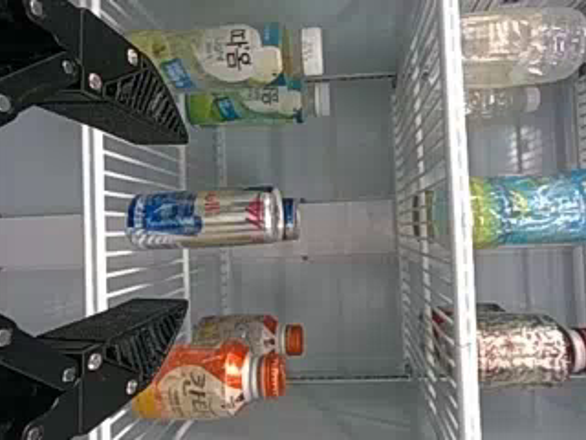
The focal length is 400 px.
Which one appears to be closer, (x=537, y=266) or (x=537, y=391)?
(x=537, y=391)

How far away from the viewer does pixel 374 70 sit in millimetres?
582

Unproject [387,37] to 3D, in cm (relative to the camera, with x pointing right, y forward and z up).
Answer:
(11.7, 48.2, 22.5)

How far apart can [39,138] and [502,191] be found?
2.416ft

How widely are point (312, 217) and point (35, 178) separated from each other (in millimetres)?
486

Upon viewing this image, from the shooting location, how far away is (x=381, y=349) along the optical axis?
24.38 inches

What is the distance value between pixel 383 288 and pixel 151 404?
382 mm

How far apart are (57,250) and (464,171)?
668mm

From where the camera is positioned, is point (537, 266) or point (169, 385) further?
point (537, 266)

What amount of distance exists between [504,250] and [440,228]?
12.41 inches

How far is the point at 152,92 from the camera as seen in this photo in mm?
156

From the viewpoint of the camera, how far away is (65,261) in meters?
0.69

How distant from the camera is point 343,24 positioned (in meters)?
0.45

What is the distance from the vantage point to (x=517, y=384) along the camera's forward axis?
0.33 m

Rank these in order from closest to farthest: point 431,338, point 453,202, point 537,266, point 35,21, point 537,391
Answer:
point 35,21 < point 453,202 < point 431,338 < point 537,391 < point 537,266

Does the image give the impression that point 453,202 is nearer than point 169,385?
Yes

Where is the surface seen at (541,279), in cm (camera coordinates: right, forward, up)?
(39.1, 59.8, -9.4)

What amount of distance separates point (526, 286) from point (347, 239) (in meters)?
0.29

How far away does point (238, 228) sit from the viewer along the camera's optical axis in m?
0.35

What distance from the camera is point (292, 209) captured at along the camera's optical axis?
18.61 inches

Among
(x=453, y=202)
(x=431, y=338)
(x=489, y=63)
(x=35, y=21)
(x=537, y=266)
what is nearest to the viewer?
(x=35, y=21)

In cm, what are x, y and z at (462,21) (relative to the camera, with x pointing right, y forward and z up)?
(13.9, 31.5, 16.4)

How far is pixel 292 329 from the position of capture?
1.619 feet
